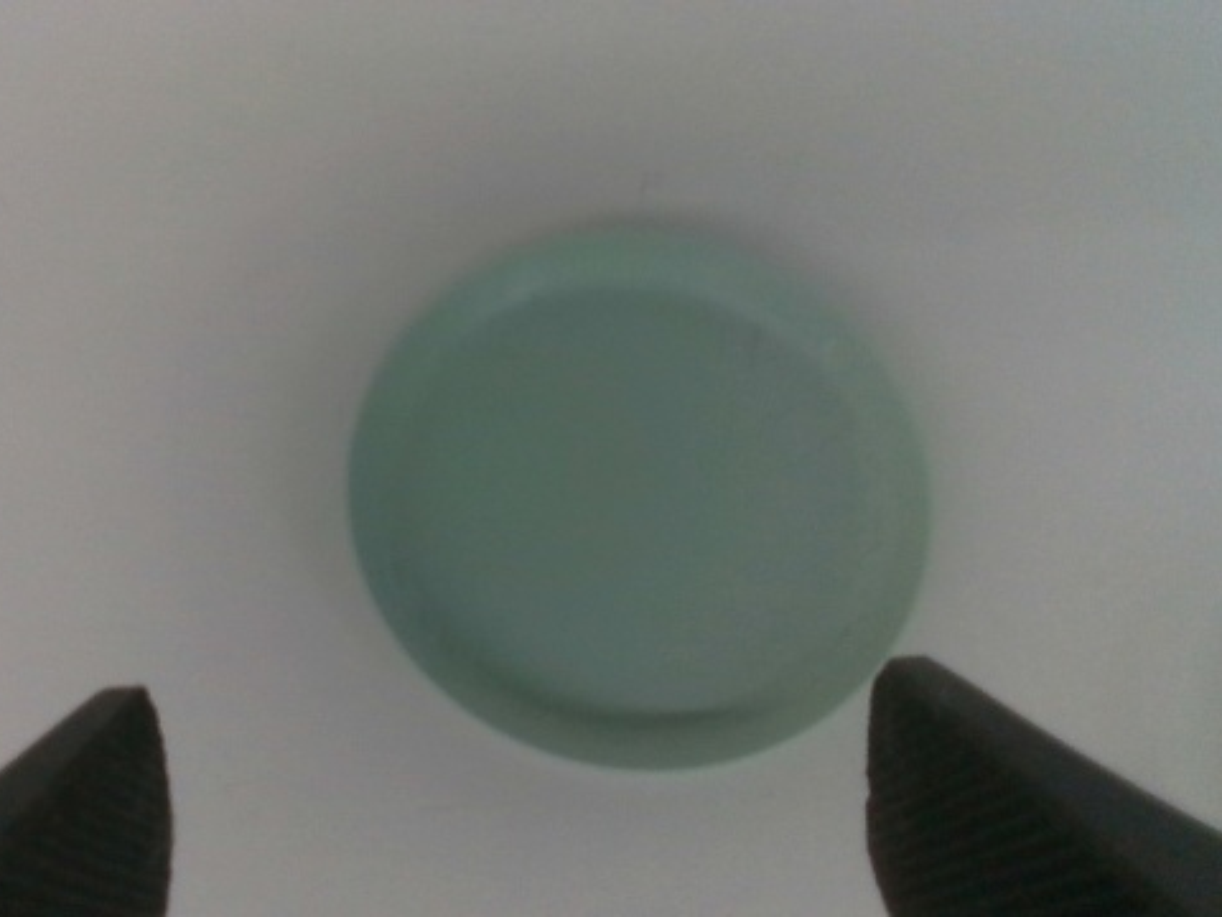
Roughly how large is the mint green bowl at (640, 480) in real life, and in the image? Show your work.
True size ≈ 18.2 cm
Edge pixels: (438, 302), (838, 702)
Size in pixels = sqrt((838 - 438)^2 + (702 - 302)^2) = 566 px
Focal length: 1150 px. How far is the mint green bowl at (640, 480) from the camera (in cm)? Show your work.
Distance from the camera = focal length * true size / size in pixels = 1150 * 18.2 / 566 = 37.0 cm
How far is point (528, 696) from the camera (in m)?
0.355
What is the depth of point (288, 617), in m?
0.368
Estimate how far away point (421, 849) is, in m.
0.341
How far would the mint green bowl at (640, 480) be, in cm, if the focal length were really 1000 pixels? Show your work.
Distance from the camera = focal length * true size / size in pixels = 1000 * 18.2 / 566 = 32.2 cm
